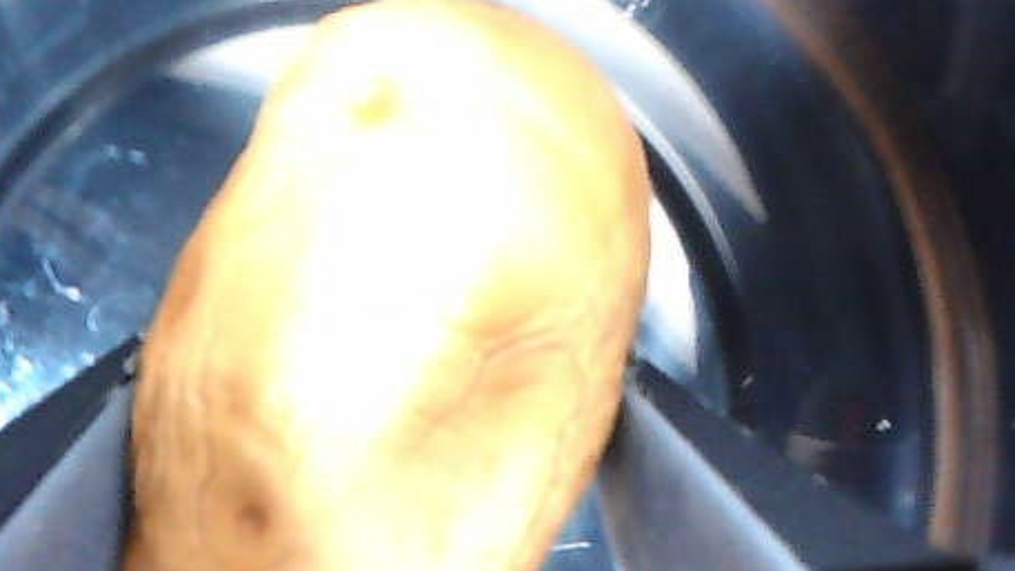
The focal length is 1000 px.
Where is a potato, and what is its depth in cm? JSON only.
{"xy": [389, 349], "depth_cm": 9.4}
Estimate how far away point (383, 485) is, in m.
0.094
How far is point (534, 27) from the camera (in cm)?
11.0
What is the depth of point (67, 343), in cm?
17.3
